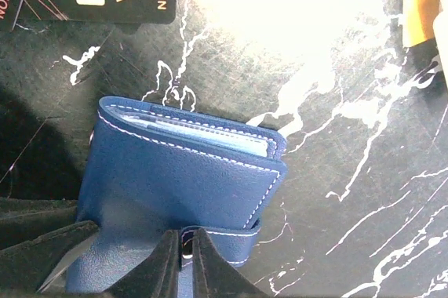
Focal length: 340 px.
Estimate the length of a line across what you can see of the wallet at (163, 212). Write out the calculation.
Real span ~ 7.8 cm
Endpoints: (79, 194), (257, 233)
Span in pixels = sqrt((257 - 79)**2 + (233 - 194)**2) = 182 px
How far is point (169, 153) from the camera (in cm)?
12.4
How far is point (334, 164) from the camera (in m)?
0.157
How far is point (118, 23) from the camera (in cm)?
11.1
